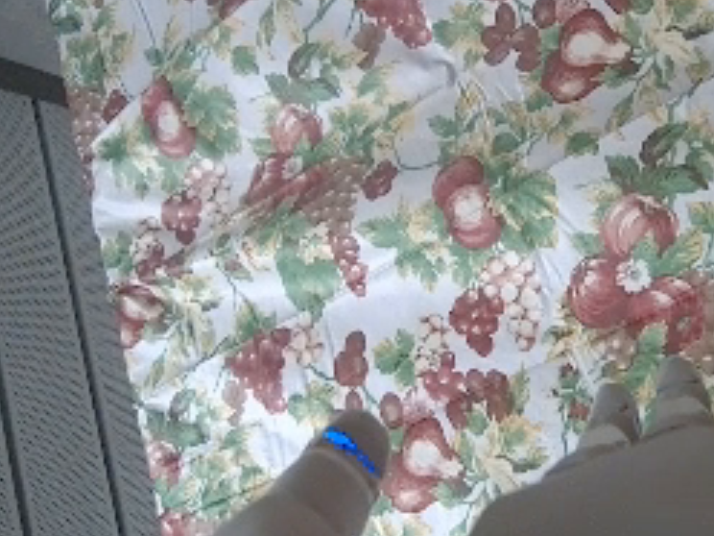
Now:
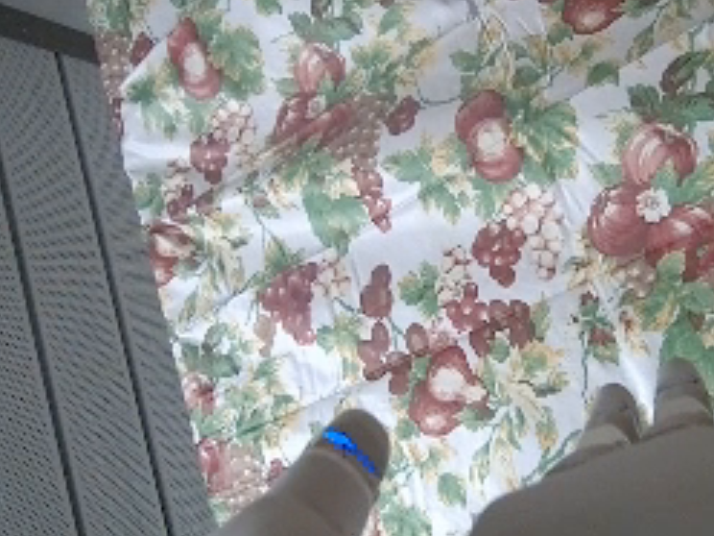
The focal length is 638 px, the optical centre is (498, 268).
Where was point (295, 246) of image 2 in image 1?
[267, 310]
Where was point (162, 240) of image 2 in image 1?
[130, 301]
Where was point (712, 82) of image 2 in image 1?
[691, 154]
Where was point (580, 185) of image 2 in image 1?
[559, 255]
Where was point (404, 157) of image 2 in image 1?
[381, 222]
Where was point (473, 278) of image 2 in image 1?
[450, 346]
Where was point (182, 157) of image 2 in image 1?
[154, 216]
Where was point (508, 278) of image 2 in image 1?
[486, 347]
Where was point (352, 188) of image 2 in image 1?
[327, 252]
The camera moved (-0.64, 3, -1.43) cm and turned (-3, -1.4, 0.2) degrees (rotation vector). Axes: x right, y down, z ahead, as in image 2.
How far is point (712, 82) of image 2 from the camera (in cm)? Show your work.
In image 1: (691, 154)
Lens distortion: small, but non-square pixels can throw off triangulation
Estimated depth ≈ 56.5 cm
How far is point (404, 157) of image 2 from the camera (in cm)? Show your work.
In image 1: (381, 222)
Lens distortion: small, but non-square pixels can throw off triangulation
Estimated depth ≈ 66.3 cm
